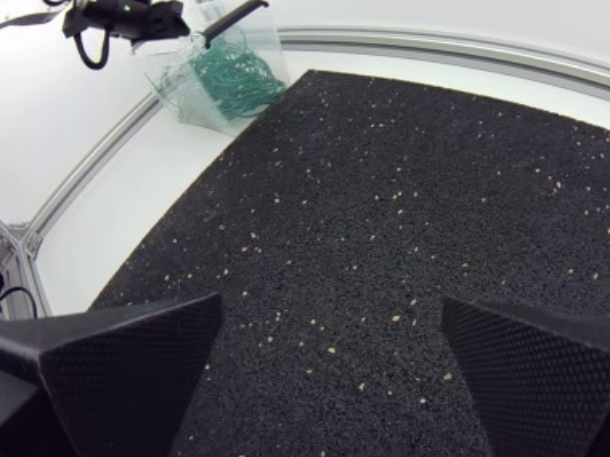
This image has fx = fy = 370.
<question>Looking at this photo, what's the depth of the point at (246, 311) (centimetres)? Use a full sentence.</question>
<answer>The point at (246, 311) sits 35 cm from the camera.</answer>
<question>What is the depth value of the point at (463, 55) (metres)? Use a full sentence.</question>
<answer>The point at (463, 55) sits 0.47 m from the camera.</answer>
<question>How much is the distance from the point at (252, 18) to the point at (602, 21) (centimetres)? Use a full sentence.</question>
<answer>The segment joining the point at (252, 18) and the point at (602, 21) has a length of 50 cm.</answer>
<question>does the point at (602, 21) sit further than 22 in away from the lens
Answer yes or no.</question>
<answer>No</answer>
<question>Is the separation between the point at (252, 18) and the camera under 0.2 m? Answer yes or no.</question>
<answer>No</answer>
